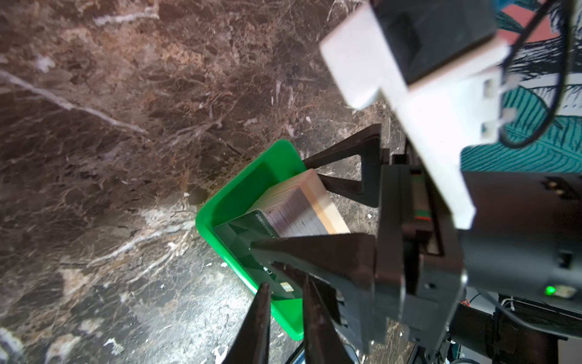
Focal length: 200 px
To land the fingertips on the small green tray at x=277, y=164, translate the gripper 0.2 inches left, 0.8 inches up and 3.7 inches forward.
